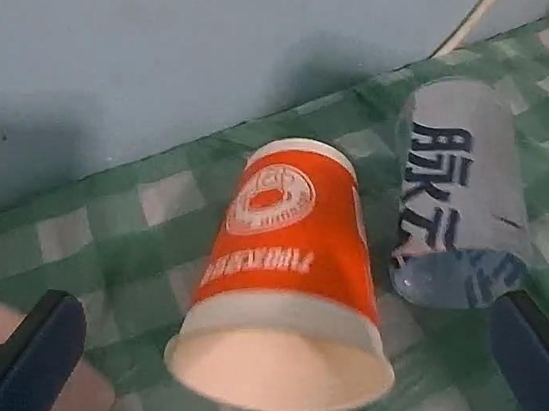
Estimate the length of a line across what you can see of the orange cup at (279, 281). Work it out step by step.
True size ≈ 6.7 cm
Endpoints: (194, 298), (369, 264)
Size in pixels = √((369 − 194)² + (298 − 264)²) = 178 px
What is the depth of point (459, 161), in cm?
20.8
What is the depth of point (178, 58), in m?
0.262
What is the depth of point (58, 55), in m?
0.224
